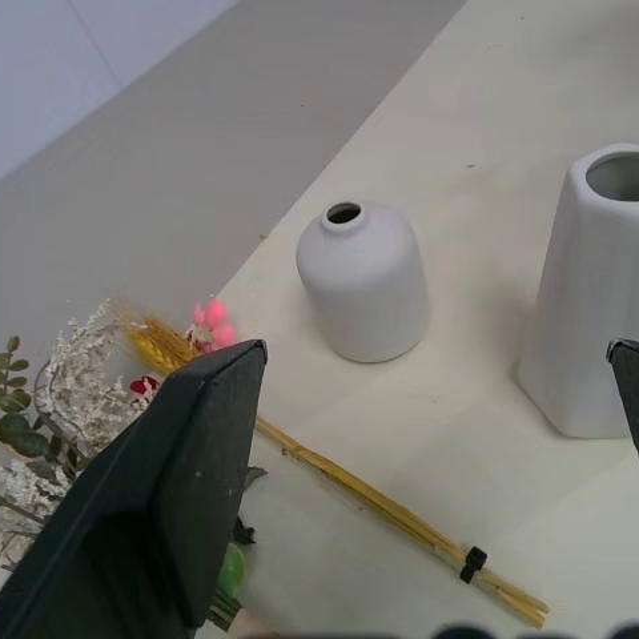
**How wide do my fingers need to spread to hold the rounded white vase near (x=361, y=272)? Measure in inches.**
Looks like 3 inches.

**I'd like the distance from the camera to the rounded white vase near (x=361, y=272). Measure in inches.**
11 inches or so.

